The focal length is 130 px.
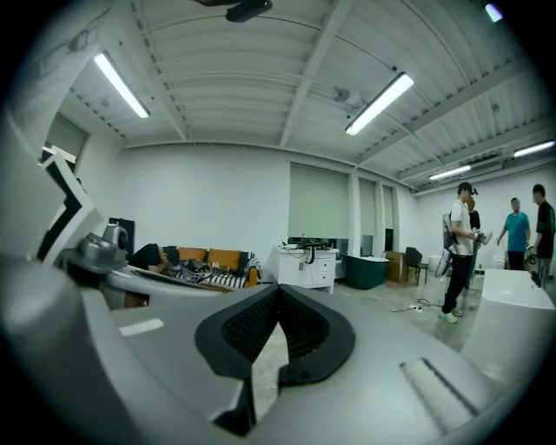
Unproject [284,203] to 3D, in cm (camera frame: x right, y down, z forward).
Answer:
(6.7, -31.2, 241.8)

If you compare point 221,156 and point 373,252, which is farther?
point 373,252

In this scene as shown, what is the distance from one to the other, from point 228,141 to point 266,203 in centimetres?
137.0

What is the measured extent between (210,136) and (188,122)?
0.48 m

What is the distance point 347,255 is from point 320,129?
7.504 feet

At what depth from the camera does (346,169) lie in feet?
9.14

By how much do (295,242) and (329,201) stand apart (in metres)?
1.19

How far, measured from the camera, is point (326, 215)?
2.73 metres

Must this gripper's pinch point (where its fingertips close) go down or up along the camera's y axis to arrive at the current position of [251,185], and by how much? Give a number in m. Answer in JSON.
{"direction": "up", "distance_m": 0.690}

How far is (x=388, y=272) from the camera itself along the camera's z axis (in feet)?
7.70

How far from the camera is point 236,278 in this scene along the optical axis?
1.60 meters

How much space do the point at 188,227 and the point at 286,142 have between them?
2362 mm

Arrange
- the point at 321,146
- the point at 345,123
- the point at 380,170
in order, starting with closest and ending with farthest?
the point at 345,123 → the point at 321,146 → the point at 380,170

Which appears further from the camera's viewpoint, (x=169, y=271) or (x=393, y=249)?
(x=393, y=249)

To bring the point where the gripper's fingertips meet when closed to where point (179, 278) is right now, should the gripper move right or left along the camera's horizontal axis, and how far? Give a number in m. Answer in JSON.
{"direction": "left", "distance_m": 1.319}

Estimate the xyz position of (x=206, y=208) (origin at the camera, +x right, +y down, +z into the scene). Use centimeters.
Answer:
(-131.1, -21.8, 211.9)

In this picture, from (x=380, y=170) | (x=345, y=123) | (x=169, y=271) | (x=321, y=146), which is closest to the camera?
(x=169, y=271)

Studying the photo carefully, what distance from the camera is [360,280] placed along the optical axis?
2.07 m

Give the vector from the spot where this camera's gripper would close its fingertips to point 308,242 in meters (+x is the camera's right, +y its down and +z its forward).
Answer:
(0.426, 0.283, 1.819)

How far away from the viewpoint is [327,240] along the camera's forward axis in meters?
2.78

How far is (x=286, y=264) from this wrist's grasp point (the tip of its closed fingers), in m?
1.87

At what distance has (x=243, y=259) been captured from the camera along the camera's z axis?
81.72 inches

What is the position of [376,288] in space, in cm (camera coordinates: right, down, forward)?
(184.7, 130.6, 203.5)

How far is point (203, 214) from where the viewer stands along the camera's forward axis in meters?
2.10

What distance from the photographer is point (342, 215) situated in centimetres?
282.3

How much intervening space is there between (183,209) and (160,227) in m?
0.59

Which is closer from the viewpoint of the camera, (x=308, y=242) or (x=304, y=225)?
(x=308, y=242)
